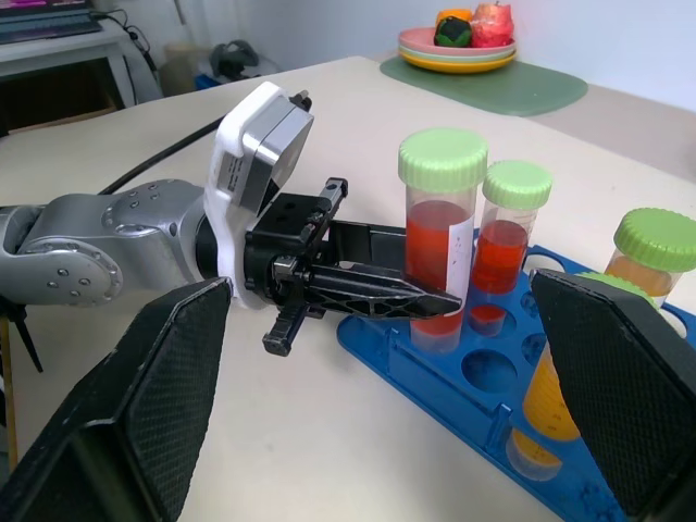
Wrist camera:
<question>Which of these is closer to the viewer: point x=134, y=353 or point x=335, y=495?</question>
<answer>point x=134, y=353</answer>
<question>I'm wondering how far point x=293, y=487 is from point x=134, y=353. Measure in m. No need to be exact. Leave out the unit.</question>
<answer>0.19</answer>
<question>Taking depth into account, what's the distance between point x=83, y=230 and point x=335, y=495? Measure in m. No need to be exact. Leave out the unit.</question>
<answer>0.19</answer>
<question>What depth does the camera see point x=293, y=487 at? Measure in m. No need to be exact. Leave out the unit.</question>
<answer>0.23</answer>
<question>What distance is point x=83, y=230 from the camera at? Measure in m. No need to be exact. Leave out the unit.</question>
<answer>0.22</answer>
